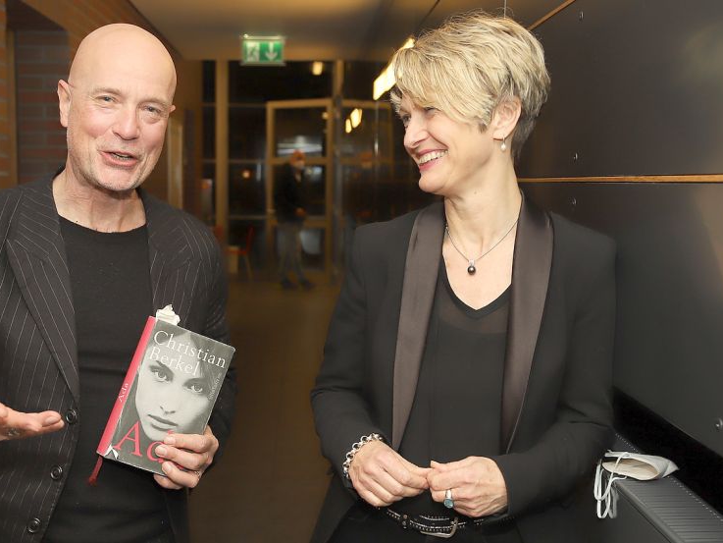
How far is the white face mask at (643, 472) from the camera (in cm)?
164.8
